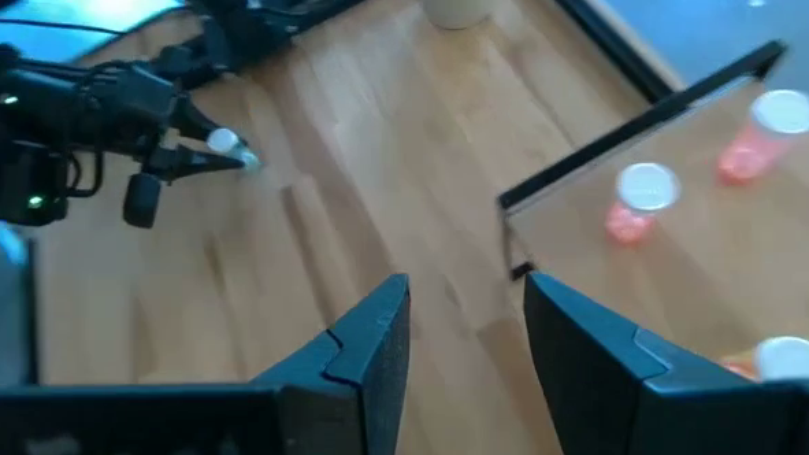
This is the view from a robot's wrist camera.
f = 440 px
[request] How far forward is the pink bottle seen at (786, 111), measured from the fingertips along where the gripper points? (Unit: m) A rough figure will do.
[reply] 0.13 m
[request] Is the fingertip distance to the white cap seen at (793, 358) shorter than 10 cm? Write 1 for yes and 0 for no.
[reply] 0
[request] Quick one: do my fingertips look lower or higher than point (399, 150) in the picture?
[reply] Lower
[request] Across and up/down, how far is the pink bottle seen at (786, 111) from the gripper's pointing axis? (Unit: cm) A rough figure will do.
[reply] Right: 17 cm, then up: 3 cm
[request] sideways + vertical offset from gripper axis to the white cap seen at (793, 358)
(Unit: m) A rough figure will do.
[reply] Right: 0.14 m, then down: 0.06 m
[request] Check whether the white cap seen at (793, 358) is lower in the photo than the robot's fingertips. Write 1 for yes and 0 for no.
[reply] 1
